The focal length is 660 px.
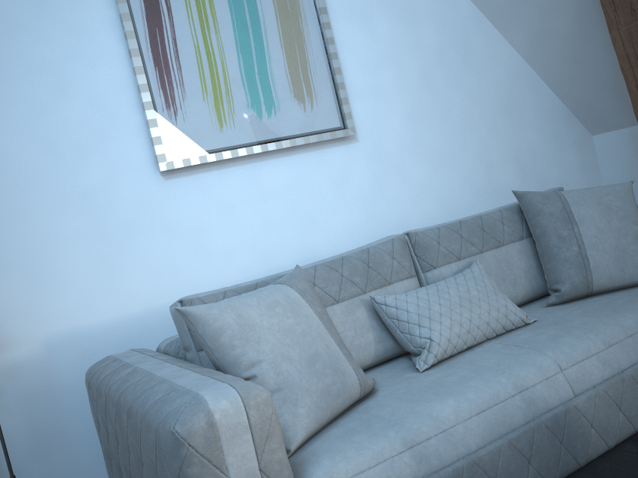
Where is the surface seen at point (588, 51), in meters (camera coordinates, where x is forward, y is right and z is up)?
(3.49, 1.44, 1.00)

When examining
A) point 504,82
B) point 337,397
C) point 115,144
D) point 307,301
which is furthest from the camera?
point 504,82

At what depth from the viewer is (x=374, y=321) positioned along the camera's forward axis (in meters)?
2.36

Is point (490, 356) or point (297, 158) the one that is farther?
point (297, 158)

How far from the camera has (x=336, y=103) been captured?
10.2ft

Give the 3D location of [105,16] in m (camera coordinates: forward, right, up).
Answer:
(2.66, -0.85, 0.89)

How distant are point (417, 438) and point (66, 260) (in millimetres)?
1505

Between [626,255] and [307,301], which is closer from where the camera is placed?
[307,301]

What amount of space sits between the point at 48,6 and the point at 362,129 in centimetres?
146

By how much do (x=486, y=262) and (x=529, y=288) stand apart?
0.23m

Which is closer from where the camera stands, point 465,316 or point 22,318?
point 465,316

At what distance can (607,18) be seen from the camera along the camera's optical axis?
2.99 metres

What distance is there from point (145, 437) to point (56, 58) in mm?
1622

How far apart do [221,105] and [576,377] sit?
1.76 m

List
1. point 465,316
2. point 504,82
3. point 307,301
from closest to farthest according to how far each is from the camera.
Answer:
point 307,301, point 465,316, point 504,82

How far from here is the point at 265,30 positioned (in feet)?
9.72

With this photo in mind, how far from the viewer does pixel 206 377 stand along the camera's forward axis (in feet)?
5.37

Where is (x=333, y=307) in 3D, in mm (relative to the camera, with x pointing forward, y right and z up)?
(2309, 50, -238)

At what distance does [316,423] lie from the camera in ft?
6.02

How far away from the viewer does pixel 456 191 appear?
349cm

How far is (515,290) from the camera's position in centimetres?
268

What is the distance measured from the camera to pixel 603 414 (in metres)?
2.04

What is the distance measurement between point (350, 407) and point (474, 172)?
1932mm
